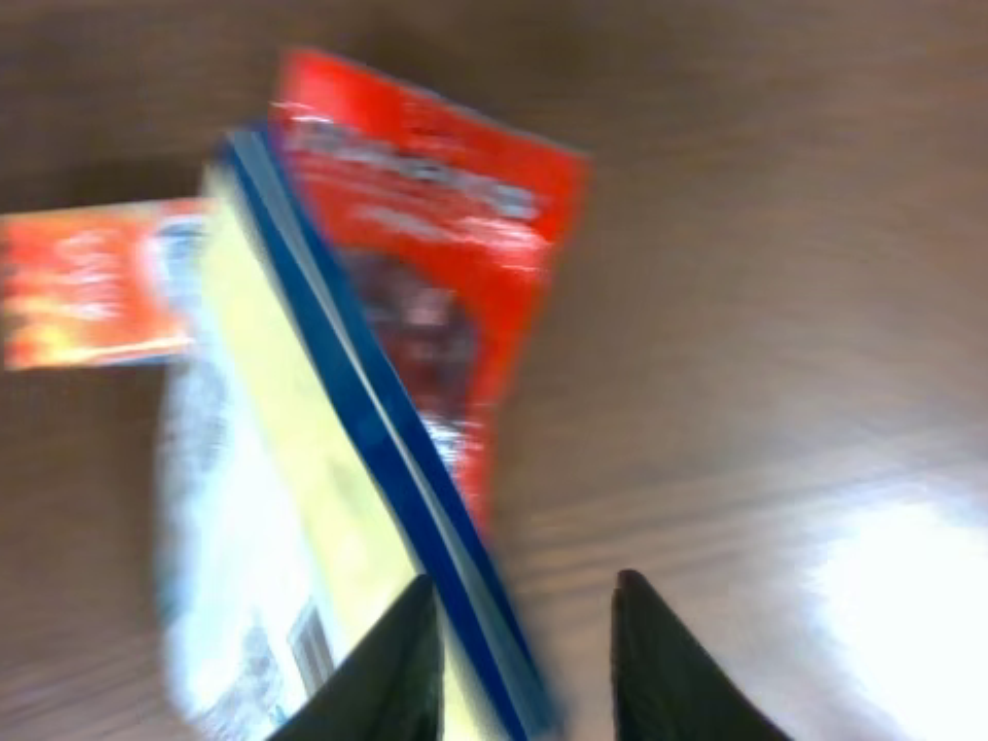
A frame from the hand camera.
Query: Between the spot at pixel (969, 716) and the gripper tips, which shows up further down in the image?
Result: In the image, the spot at pixel (969, 716) appears further down.
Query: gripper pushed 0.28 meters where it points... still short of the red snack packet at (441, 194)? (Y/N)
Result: N
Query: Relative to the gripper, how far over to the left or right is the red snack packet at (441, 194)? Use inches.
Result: Just about 1.3 inches to the left.
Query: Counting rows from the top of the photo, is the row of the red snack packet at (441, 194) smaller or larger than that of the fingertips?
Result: The row number is smaller for the red snack packet at (441, 194).
